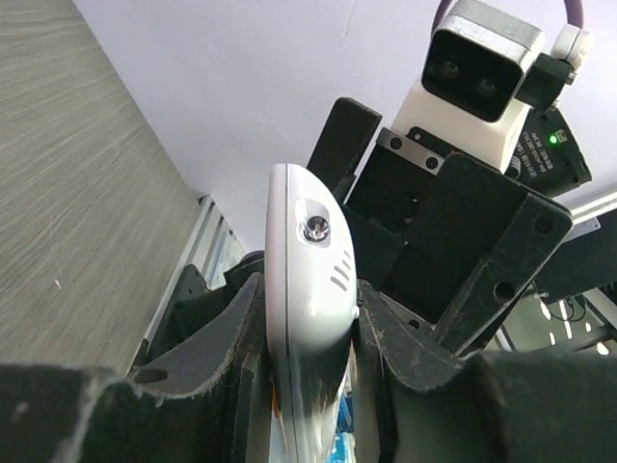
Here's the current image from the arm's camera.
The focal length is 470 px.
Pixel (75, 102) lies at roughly 0.504 m from the camera.
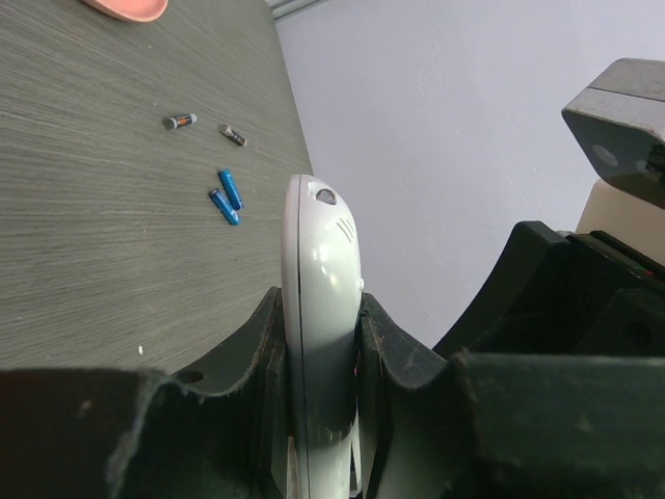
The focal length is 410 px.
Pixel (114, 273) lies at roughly 0.252 m from the camera.
